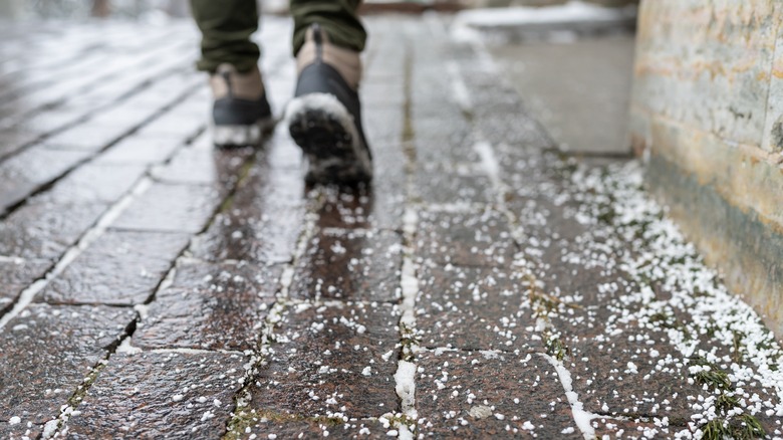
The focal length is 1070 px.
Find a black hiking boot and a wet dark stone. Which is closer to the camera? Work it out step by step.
Black hiking boot: pixel (329, 113), depth ≈ 147.6 cm
Wet dark stone: pixel (331, 362), depth ≈ 114.6 cm
Compare the depths: 114.6 < 147.6
Answer: wet dark stone
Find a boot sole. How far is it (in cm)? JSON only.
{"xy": [328, 140], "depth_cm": 152.6}
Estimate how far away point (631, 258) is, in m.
1.377
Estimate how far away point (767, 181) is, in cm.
121.7
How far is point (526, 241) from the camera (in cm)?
142.6
